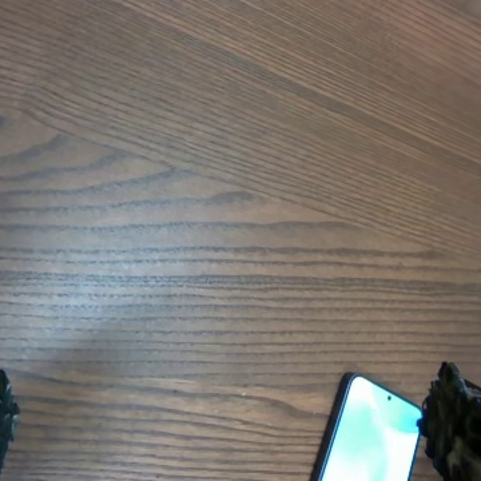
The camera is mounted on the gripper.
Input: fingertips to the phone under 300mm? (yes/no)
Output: yes
